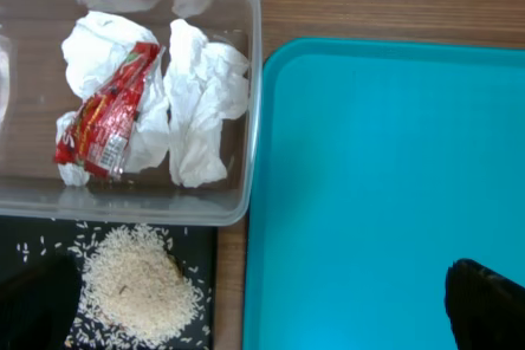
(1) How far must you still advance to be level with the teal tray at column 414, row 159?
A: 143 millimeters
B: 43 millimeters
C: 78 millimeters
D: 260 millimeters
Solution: D: 260 millimeters
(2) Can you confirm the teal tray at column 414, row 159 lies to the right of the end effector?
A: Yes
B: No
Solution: A: Yes
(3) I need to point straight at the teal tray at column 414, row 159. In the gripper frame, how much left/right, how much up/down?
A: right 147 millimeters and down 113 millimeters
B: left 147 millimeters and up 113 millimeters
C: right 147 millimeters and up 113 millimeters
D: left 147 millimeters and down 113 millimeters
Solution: A: right 147 millimeters and down 113 millimeters
